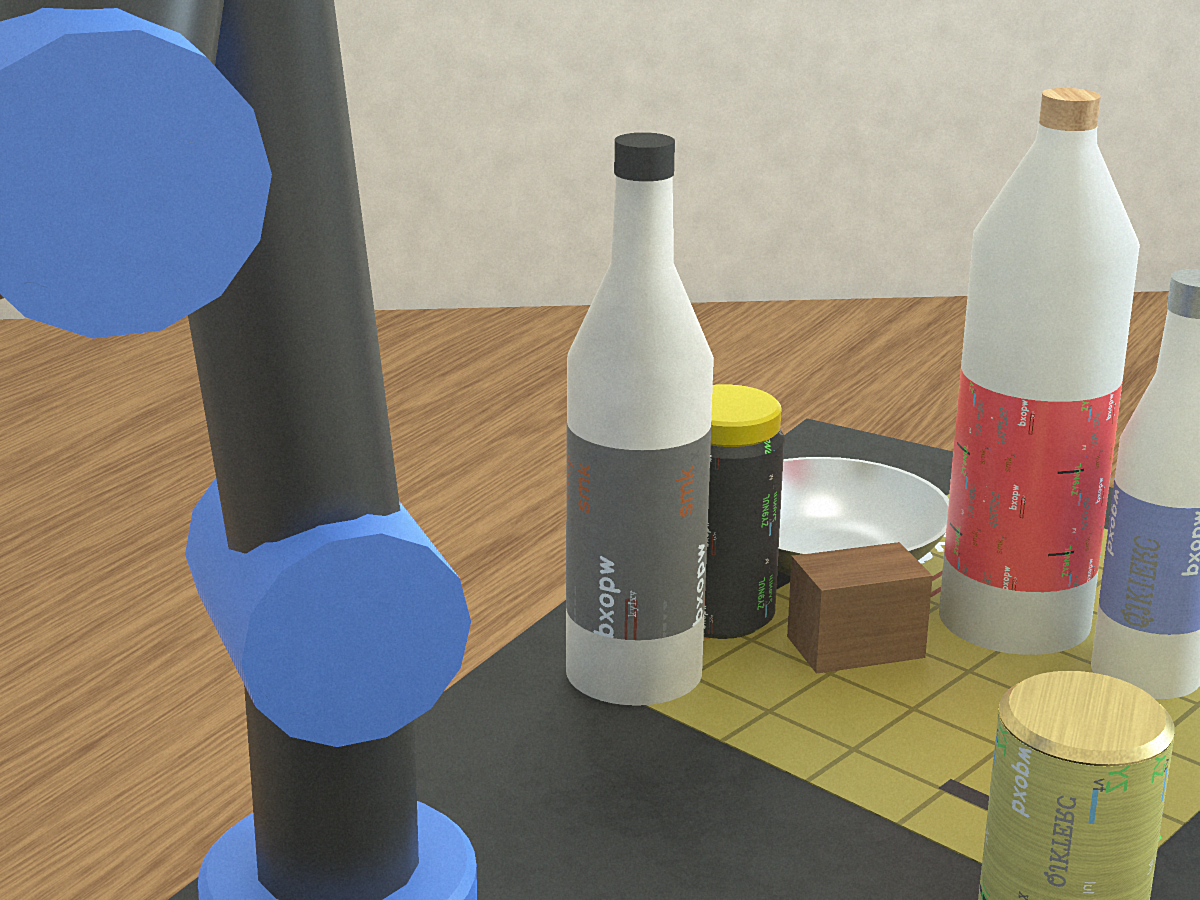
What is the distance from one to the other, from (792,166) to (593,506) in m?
2.98

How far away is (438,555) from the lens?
76.7 cm

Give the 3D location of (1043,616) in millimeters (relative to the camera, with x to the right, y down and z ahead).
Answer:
(250, 94, 1091)

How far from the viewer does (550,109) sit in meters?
3.80

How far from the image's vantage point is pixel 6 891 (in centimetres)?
214.6

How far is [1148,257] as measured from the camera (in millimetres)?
4057

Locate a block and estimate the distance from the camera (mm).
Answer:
(859, 607), 1069 mm

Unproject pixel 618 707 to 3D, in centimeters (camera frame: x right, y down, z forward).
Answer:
(1.0, 13.9, 104.5)

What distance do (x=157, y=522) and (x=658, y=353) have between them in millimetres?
2166

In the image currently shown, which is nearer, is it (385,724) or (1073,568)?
(385,724)

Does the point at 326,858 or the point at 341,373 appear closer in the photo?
the point at 341,373

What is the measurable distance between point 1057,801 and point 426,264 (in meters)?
3.17

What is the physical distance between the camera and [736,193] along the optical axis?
3.91 m

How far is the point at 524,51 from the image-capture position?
12.301ft

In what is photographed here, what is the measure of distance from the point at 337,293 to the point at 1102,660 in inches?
21.30

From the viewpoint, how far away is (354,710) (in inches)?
30.31

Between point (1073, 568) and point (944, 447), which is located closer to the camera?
point (1073, 568)

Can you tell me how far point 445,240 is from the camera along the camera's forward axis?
388.4cm
